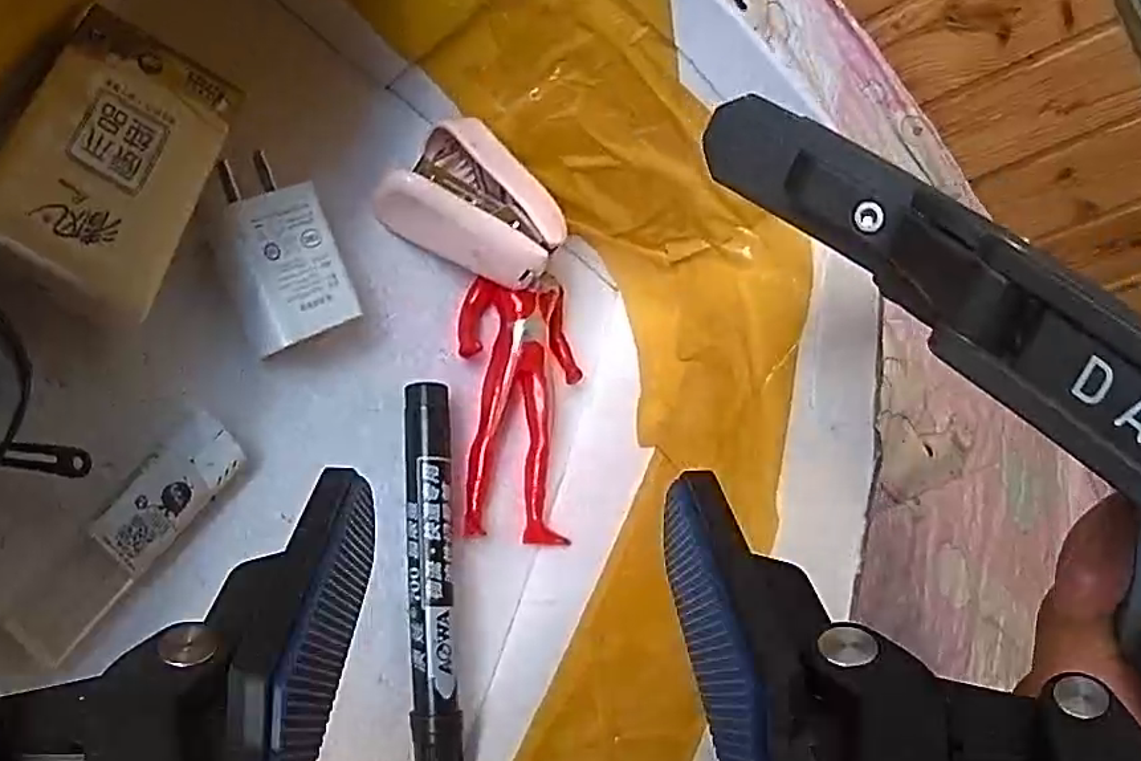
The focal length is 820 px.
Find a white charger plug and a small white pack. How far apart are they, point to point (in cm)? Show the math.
White charger plug: pixel (290, 268), depth ~ 22.0 cm
Small white pack: pixel (129, 533), depth ~ 18.2 cm
Offset across the image ~ 7.6 cm
Depth offset = 22.0 - 18.2 = 3.8 cm
Distance = sqrt(offset across the image**2 + depth offset**2) = sqrt(7.6**2 + 3.8**2) = 8.5 cm
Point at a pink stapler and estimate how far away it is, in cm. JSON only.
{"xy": [473, 203], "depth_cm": 25.8}
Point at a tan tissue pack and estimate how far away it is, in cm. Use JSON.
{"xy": [97, 174], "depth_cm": 18.4}
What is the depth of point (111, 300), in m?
0.182
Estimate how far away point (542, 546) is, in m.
0.268
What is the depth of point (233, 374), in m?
0.219
